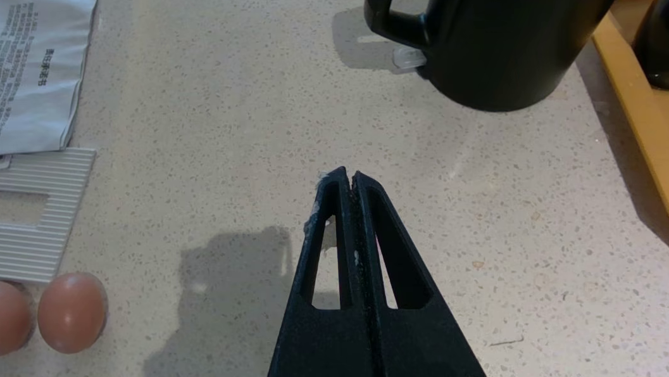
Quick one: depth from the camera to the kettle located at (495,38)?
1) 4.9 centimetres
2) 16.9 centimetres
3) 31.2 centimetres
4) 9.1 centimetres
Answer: 3) 31.2 centimetres
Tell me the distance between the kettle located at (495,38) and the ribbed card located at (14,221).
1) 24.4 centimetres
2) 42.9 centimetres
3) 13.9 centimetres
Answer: 2) 42.9 centimetres
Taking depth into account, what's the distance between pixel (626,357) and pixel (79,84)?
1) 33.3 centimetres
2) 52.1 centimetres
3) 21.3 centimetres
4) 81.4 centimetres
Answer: 2) 52.1 centimetres
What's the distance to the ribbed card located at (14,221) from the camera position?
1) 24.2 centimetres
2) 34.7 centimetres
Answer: 2) 34.7 centimetres
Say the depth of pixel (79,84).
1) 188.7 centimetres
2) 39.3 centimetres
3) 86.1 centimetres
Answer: 2) 39.3 centimetres
